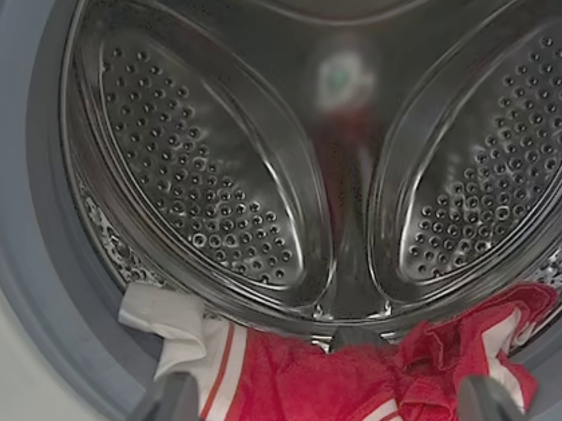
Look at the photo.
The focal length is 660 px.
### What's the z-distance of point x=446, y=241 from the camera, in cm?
It's about 65.7 cm away.

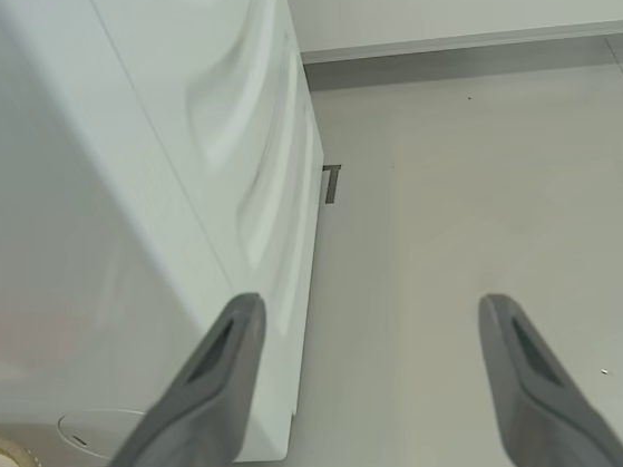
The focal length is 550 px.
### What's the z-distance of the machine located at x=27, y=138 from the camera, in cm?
It's about 23.4 cm away.

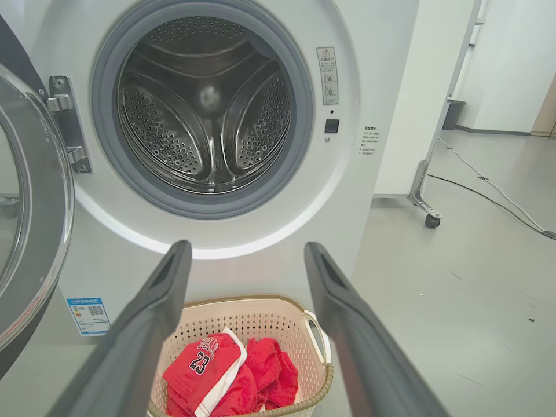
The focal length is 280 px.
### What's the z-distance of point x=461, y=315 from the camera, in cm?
It's about 75.6 cm away.

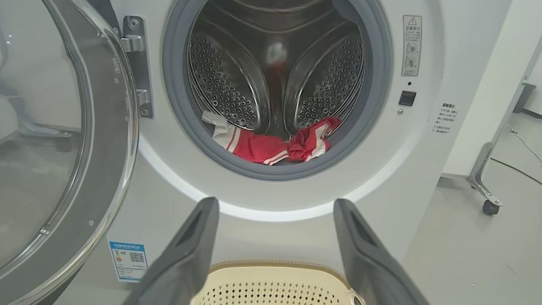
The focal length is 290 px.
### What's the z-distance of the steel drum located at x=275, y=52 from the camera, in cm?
It's about 74.8 cm away.

